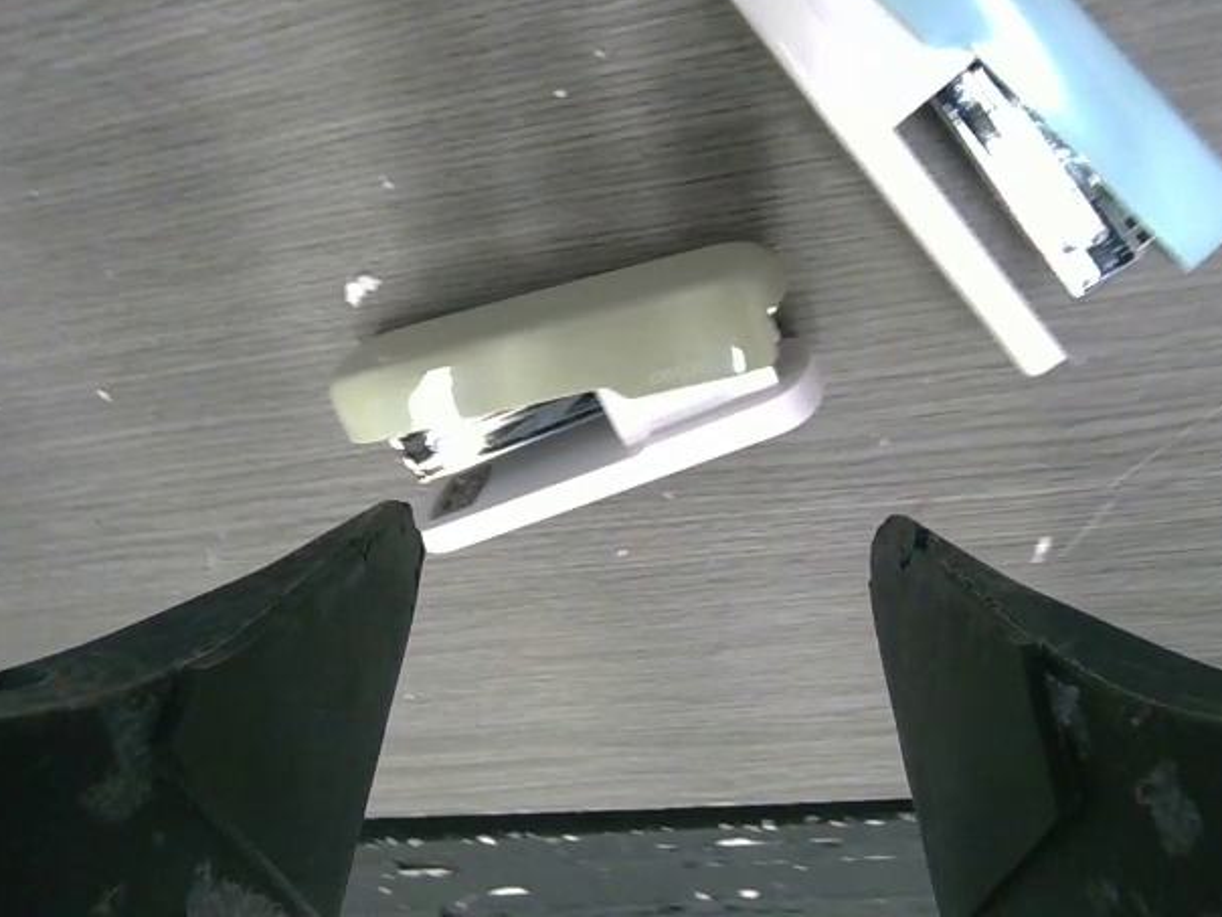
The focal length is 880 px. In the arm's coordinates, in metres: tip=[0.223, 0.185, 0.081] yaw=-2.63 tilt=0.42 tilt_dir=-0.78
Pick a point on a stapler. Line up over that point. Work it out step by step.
Stapler: pixel (567, 391)
Going straight down, the gripper lands at: (670, 416)
Offset right in the image: about -0.022 m
Offset up in the image: about 0.006 m
Image right, in the arm's axes = (cos(yaw), sin(yaw)) = (cos(-2.63), sin(-2.63)) = (-0.872, -0.490)
Image up, in the arm's axes = (-sin(yaw), cos(yaw)) = (0.490, -0.872)
Move = offset right * image right + offset up * image up = -0.022 * (-0.872, -0.490) + 0.006 * (0.490, -0.872) = (0.022, 0.006) m
Goal = tip + move = (0.223, 0.185) + (0.022, 0.006) = (0.245, 0.191) m
Distance to move = sqrt(0.022^2 + 0.006^2) = 0.023 m
Lined up already (within 0.02 m)? 0.023 >= 0.02, so no
